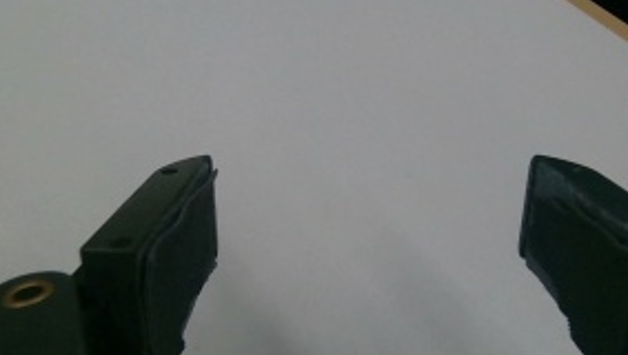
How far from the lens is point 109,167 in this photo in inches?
6.45

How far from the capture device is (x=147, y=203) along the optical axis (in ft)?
0.256

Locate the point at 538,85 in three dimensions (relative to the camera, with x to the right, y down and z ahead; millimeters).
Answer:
(131, -54, 274)

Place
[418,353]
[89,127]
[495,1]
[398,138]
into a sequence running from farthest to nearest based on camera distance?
[495,1] > [398,138] > [89,127] > [418,353]

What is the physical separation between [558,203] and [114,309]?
0.075 meters

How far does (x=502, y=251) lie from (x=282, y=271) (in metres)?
0.089

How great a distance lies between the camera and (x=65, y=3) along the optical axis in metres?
0.210

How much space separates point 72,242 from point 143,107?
6.1 centimetres

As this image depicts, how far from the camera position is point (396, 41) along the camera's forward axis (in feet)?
0.864

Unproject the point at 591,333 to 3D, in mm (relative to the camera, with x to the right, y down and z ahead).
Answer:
(45, 25, 78)

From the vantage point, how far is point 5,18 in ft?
0.639

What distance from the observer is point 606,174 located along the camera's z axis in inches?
9.33

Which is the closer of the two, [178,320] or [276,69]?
[178,320]

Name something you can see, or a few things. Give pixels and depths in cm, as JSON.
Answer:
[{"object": "plain white counter", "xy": [194, 23], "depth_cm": 22.5}]

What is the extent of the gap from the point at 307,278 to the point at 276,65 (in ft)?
0.350

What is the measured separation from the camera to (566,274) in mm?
84

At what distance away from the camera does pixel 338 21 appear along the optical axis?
0.261 meters

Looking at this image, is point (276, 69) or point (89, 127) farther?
point (276, 69)
